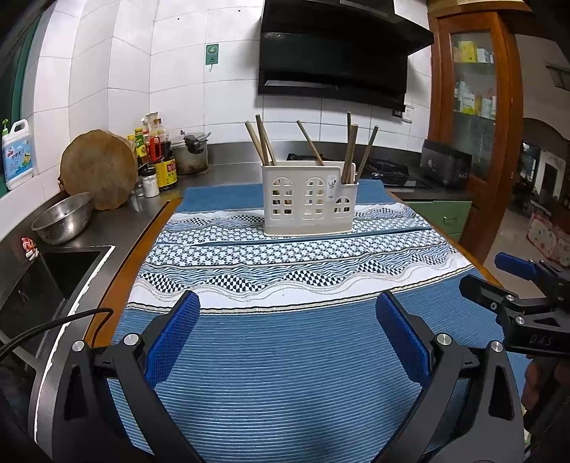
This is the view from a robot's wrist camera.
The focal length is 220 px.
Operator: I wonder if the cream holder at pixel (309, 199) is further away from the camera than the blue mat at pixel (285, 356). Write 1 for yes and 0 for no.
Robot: 1
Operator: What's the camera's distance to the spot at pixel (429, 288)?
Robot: 0.315m
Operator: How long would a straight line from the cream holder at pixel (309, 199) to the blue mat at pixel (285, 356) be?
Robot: 0.285m
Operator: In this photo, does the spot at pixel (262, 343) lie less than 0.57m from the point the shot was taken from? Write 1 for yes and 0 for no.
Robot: 1
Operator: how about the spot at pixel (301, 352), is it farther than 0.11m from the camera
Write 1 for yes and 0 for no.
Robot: 1
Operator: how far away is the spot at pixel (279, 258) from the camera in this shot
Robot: 0.393m
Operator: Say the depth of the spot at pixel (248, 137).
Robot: 1.123m
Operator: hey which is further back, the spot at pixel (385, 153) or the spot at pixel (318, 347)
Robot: the spot at pixel (385, 153)
